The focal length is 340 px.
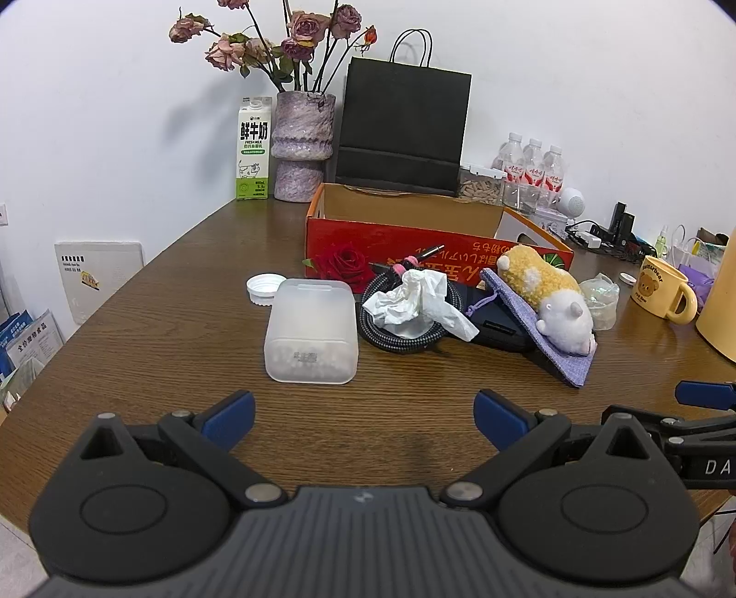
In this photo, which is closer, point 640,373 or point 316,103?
point 640,373

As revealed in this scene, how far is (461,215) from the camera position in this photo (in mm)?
580

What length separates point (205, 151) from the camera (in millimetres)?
744

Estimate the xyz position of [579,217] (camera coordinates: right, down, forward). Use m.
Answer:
(0.615, -0.261, 0.826)

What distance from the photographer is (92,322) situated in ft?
0.87

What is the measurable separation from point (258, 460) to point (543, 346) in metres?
0.24

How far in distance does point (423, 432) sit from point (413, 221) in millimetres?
441

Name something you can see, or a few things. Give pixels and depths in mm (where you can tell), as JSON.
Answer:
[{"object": "tissue", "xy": [414, 301], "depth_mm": 281}, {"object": "red box", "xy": [414, 239], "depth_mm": 362}, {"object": "frosted case", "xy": [312, 333], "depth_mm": 231}, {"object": "coiled cable", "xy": [368, 322]}]

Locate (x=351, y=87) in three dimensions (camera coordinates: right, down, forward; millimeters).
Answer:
(-29, -449, 596)

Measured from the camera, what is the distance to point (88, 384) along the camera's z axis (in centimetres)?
19.8

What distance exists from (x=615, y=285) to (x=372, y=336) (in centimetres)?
29.1

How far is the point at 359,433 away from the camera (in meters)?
0.21

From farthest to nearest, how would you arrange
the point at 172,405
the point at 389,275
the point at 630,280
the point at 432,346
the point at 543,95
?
the point at 543,95 → the point at 630,280 → the point at 389,275 → the point at 432,346 → the point at 172,405

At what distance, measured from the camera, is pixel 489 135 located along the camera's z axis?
736mm

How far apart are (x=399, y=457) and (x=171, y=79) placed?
38.14 inches

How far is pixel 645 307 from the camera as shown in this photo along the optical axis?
0.44 meters

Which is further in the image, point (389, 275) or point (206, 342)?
point (389, 275)

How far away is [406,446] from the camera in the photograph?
0.660 ft
